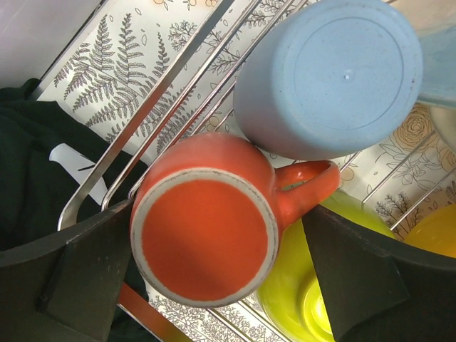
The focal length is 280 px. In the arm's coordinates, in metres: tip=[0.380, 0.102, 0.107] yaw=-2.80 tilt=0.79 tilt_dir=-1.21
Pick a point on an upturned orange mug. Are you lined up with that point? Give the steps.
Upturned orange mug: pixel (205, 228)
Spot straight below the gripper: (219, 207)
Gap right in the image: about -0.004 m
Gap up in the image: about 0.001 m
Image right, in the arm's axes = (cos(yaw), sin(yaw)) = (cos(-2.80), sin(-2.80)) = (-0.942, -0.335)
Image up, in the arm's axes = (-sin(yaw), cos(yaw)) = (0.335, -0.942)
Move = gap right * image right + gap up * image up = -0.004 * (-0.942, -0.335) + 0.001 * (0.335, -0.942) = (0.004, 0.000) m
Goal = tip + move = (0.380, 0.102) + (0.004, 0.000) = (0.384, 0.102) m
Length of the move = sqrt(0.004^2 + 0.000^2) = 0.004 m
Lined up (within 0.02 m)? 0.004 < 0.02, so yes
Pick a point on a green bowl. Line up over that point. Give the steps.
Green bowl: pixel (306, 285)
Spot straight below the gripper: (219, 207)
Gap right in the image: about 0.050 m
Gap up in the image: about -0.045 m
Image right, in the arm's axes = (cos(yaw), sin(yaw)) = (cos(-2.80), sin(-2.80)) = (-0.942, -0.335)
Image up, in the arm's axes = (-sin(yaw), cos(yaw)) = (0.335, -0.942)
Move = gap right * image right + gap up * image up = 0.050 * (-0.942, -0.335) + (-0.045) * (0.335, -0.942) = (-0.062, 0.026) m
Goal = tip + move = (0.380, 0.102) + (-0.062, 0.026) = (0.318, 0.128) m
Length of the move = sqrt((-0.062)^2 + 0.026^2) = 0.067 m
Lined up before the move (within 0.02 m)? 0.067 >= 0.02, so no
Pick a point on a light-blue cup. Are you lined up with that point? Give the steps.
Light-blue cup: pixel (328, 71)
Spot straight below the gripper: (219, 207)
Gap right in the image: about 0.038 m
Gap up in the image: about 0.058 m
Image right, in the arm's axes = (cos(yaw), sin(yaw)) = (cos(-2.80), sin(-2.80)) = (-0.942, -0.335)
Image up, in the arm's axes = (-sin(yaw), cos(yaw)) = (0.335, -0.942)
Move = gap right * image right + gap up * image up = 0.038 * (-0.942, -0.335) + 0.058 * (0.335, -0.942) = (-0.016, -0.067) m
Goal = tip + move = (0.380, 0.102) + (-0.016, -0.067) = (0.364, 0.035) m
Length of the move = sqrt((-0.016)^2 + (-0.067)^2) = 0.069 m
Lined up (within 0.02 m)? 0.069 >= 0.02, so no
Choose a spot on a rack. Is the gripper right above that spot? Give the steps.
Rack: pixel (147, 105)
Spot straight below the gripper: (219, 207)
Gap right in the image: about -0.032 m
Gap up in the image: about 0.051 m
Image right, in the arm's axes = (cos(yaw), sin(yaw)) = (cos(-2.80), sin(-2.80)) = (-0.942, -0.335)
Image up, in the arm's axes = (-sin(yaw), cos(yaw)) = (0.335, -0.942)
Move = gap right * image right + gap up * image up = -0.032 * (-0.942, -0.335) + 0.051 * (0.335, -0.942) = (0.047, -0.037) m
Goal = tip + move = (0.380, 0.102) + (0.047, -0.037) = (0.427, 0.065) m
Length of the move = sqrt(0.047^2 + (-0.037)^2) = 0.060 m
Lined up (within 0.02 m)? 0.060 >= 0.02, so no
